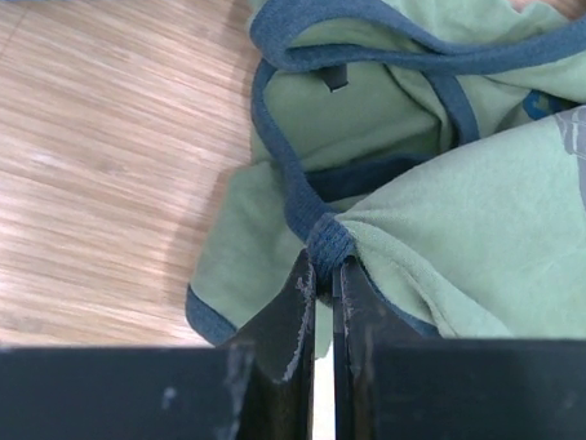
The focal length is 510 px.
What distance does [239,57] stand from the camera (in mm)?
227

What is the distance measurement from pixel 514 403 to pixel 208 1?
0.225 m

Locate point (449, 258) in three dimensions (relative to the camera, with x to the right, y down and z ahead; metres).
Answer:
(0.059, 0.014, 0.185)

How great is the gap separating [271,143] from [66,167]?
8.2 centimetres

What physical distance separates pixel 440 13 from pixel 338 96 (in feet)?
0.218

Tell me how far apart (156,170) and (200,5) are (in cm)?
7.4

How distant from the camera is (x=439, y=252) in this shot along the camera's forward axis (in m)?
0.182

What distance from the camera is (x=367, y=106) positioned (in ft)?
0.751

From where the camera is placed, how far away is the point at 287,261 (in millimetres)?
204

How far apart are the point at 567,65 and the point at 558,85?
0.035 feet

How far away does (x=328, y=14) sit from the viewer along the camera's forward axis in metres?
0.183

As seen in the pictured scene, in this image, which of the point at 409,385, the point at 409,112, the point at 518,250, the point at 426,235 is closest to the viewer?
the point at 409,385

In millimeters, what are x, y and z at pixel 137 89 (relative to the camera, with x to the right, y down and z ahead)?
(-64, -54, 215)

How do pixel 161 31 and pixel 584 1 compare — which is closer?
pixel 161 31

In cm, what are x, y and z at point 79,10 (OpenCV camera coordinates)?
(-8.5, -8.4, 20.8)

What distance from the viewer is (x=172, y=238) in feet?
0.728

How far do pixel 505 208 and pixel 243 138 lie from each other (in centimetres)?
11.6

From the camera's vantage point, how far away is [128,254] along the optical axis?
0.712 ft

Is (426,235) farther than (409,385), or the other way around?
(426,235)

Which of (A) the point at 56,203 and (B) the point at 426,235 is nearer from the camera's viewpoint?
(B) the point at 426,235

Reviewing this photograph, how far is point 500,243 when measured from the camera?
0.651ft

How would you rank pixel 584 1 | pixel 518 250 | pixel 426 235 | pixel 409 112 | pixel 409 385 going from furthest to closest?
1. pixel 584 1
2. pixel 409 112
3. pixel 518 250
4. pixel 426 235
5. pixel 409 385

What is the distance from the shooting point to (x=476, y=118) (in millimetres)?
243
